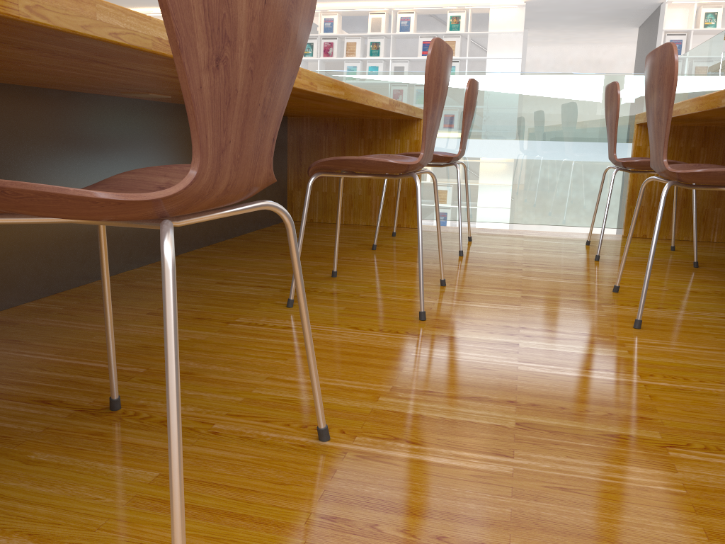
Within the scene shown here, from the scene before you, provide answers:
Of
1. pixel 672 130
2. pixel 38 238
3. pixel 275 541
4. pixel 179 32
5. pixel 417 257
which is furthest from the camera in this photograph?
pixel 672 130

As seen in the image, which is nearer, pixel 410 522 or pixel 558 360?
pixel 410 522

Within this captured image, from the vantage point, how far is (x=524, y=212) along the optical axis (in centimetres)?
330

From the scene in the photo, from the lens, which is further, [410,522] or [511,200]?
[511,200]

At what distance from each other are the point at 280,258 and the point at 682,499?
5.72ft

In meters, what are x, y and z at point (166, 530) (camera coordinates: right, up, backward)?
(-0.22, -0.30, -0.72)

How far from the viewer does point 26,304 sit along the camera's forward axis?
5.40 ft

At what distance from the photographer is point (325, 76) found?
1.63 meters

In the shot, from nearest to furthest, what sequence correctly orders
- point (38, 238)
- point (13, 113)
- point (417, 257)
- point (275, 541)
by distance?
point (275, 541) < point (13, 113) < point (38, 238) < point (417, 257)

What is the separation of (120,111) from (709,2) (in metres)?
8.32

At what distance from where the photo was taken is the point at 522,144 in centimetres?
323

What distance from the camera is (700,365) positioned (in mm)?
1318

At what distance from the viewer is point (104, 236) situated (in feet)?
3.01

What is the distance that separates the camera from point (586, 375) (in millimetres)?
1247

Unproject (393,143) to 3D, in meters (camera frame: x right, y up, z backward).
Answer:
(0.16, 0.66, -3.23)

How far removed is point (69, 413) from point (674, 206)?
256 cm

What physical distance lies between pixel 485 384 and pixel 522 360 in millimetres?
175

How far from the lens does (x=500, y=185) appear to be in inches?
130

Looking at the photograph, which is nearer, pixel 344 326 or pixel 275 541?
pixel 275 541

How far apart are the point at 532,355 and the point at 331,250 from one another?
1338 millimetres

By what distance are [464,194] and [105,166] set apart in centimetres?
194

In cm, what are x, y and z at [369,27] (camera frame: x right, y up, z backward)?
(11, 350, -899)

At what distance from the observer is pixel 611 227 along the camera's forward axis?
10.6ft
